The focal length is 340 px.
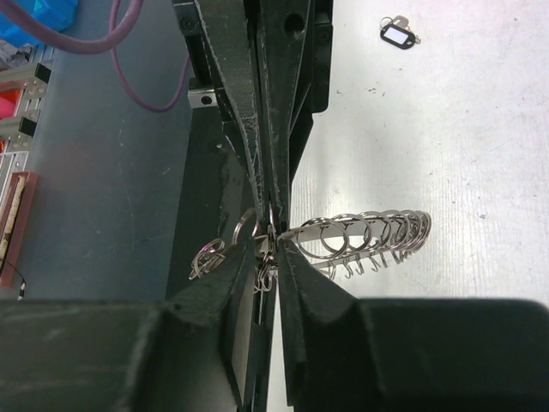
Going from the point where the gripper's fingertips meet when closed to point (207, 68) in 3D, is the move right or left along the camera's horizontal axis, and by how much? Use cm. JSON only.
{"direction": "left", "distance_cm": 3.3}

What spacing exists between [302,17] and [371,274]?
0.30 metres

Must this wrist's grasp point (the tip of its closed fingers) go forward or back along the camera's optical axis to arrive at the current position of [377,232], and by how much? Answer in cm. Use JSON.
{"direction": "forward", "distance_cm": 2.7}

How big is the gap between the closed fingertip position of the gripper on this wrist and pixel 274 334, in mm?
278

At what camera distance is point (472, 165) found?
365mm

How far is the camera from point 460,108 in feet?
1.26

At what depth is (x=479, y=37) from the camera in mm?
398

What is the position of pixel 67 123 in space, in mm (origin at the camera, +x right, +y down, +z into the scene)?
(-387, -154, 630)

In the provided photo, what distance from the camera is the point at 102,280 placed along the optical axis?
0.50 metres

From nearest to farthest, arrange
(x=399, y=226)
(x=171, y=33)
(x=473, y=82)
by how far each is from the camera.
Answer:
1. (x=399, y=226)
2. (x=473, y=82)
3. (x=171, y=33)

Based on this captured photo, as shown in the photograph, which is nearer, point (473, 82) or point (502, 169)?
point (502, 169)

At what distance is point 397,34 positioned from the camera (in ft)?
1.43

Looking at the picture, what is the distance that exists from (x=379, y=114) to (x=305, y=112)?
270mm

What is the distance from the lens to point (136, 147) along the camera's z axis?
1.802 feet

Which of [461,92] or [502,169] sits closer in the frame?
[502,169]

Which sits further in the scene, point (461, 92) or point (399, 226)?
point (461, 92)

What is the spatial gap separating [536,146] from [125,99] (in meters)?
0.60

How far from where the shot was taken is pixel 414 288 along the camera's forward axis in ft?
1.16

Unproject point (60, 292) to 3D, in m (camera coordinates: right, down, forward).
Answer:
(-0.335, 0.138, 0.528)

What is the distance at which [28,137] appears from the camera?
2.137 ft

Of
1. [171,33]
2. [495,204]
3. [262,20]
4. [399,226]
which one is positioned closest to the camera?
[262,20]

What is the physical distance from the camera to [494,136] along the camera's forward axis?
1.196 feet

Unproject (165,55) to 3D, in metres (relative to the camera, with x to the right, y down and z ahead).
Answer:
(-0.187, -0.260, 0.584)

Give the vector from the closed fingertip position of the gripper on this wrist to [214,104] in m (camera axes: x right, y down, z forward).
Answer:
(-0.031, -0.077, 0.046)

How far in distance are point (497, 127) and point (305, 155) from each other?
8.54 inches

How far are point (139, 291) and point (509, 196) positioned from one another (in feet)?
1.55

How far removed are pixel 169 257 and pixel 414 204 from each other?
326 millimetres
